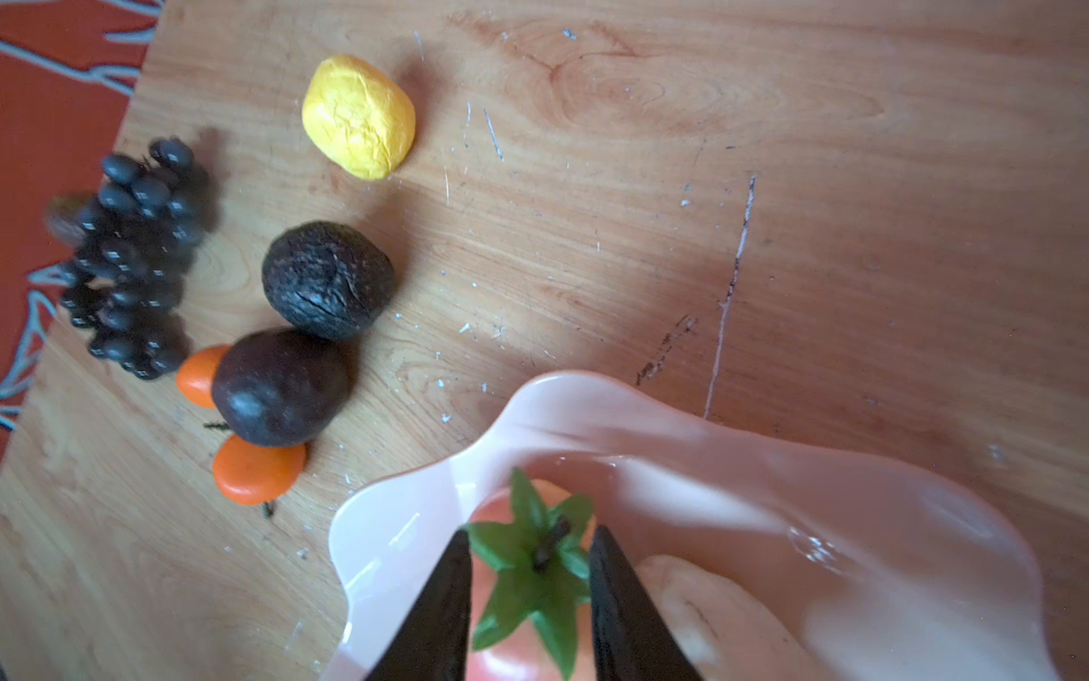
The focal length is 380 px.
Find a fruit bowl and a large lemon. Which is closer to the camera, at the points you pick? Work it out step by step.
Fruit bowl: pixel (890, 568), depth ≈ 10.2 cm
Large lemon: pixel (357, 109), depth ≈ 19.7 cm
Comparison: 10.2 < 19.7
Answer: fruit bowl
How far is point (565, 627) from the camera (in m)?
0.096
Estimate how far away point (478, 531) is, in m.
0.106
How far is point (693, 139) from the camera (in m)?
0.181
